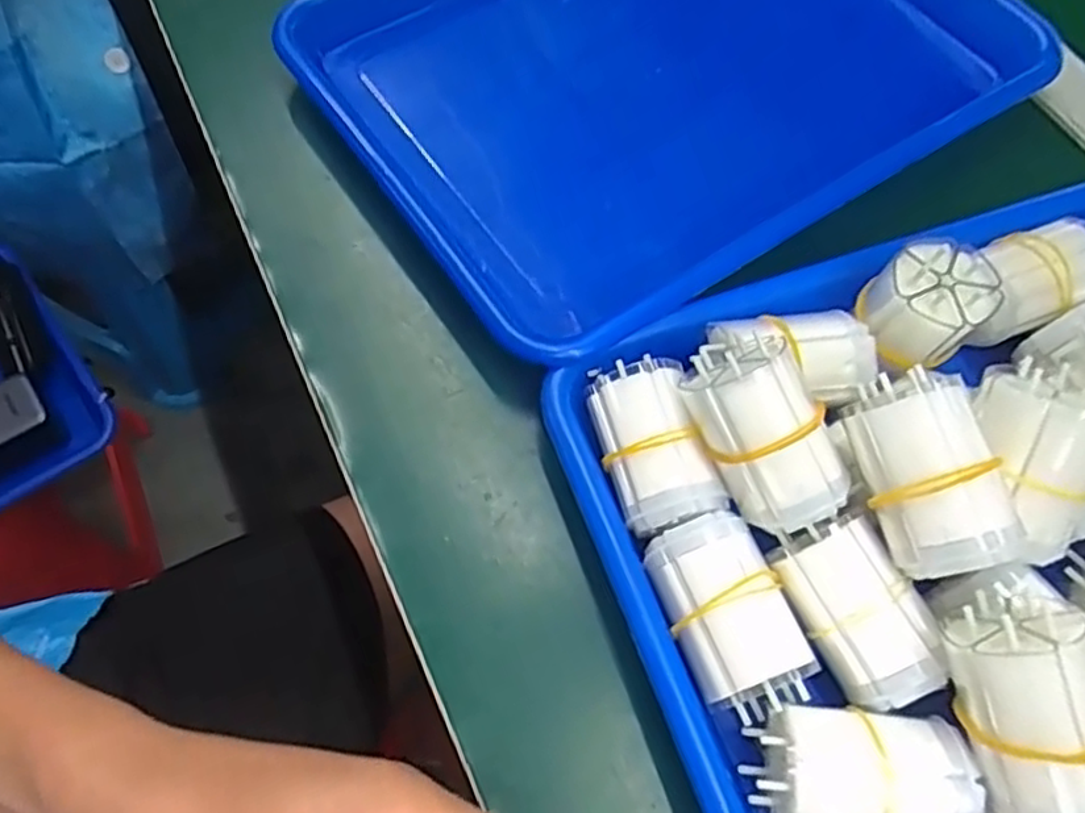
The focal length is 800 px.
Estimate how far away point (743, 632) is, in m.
0.257
